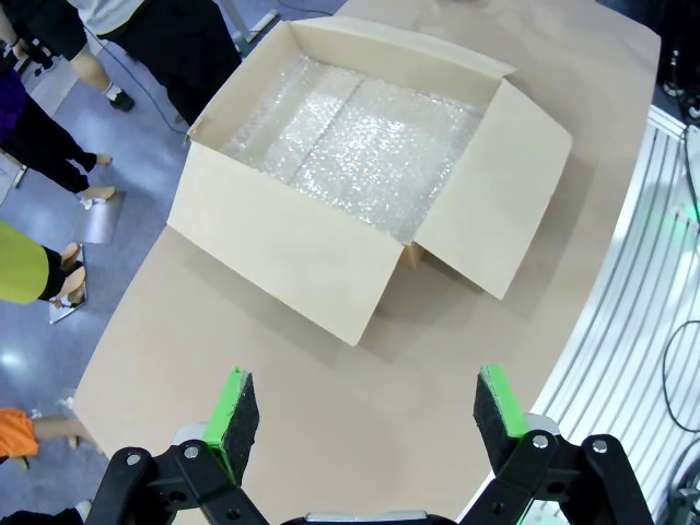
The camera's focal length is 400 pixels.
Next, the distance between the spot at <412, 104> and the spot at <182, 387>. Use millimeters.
542
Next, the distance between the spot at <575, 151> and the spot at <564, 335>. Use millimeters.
267
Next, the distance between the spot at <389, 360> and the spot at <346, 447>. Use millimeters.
124
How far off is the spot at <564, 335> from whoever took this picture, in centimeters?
43.8
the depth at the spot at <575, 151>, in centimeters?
49.6
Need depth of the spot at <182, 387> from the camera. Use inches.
20.7
